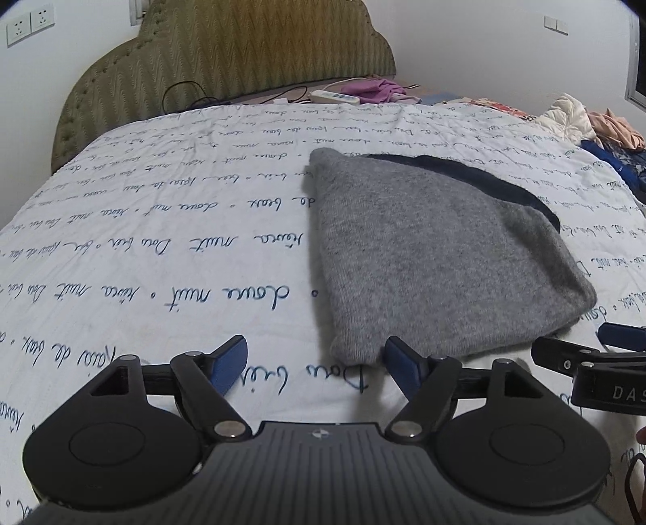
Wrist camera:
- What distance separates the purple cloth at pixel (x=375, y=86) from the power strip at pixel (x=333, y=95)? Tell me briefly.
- Looks like 15.9 cm.
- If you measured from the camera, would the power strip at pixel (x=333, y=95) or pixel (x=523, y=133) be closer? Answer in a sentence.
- It's pixel (x=523, y=133).
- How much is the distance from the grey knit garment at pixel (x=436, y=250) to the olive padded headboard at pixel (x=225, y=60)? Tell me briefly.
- Around 113.0 cm, point to point.
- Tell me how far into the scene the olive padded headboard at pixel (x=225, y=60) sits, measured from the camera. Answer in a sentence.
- I'd estimate 89.5 cm.
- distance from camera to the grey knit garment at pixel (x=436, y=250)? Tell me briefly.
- Looks like 20.4 cm.
